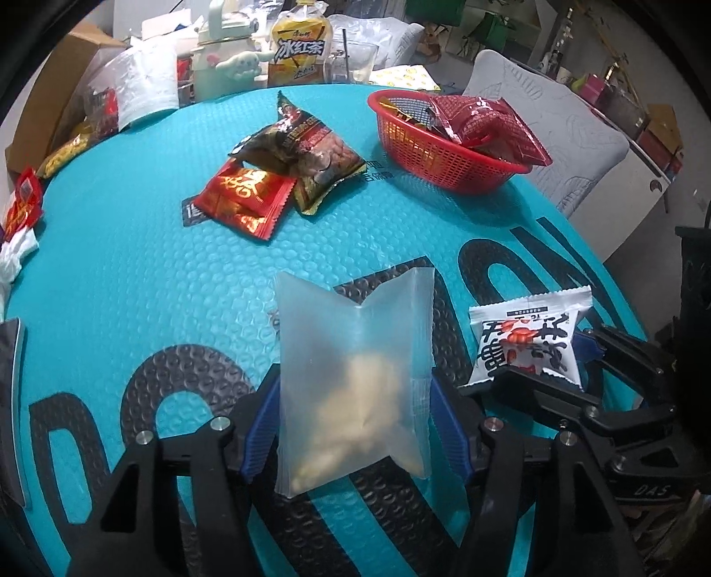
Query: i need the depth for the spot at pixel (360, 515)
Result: 0.094 metres
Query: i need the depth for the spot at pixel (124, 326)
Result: 0.117 metres
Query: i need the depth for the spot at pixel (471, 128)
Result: 0.181 metres
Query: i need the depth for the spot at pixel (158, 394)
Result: 0.105 metres
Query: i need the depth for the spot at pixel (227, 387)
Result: 0.116 metres
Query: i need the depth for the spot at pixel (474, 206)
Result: 0.233 metres
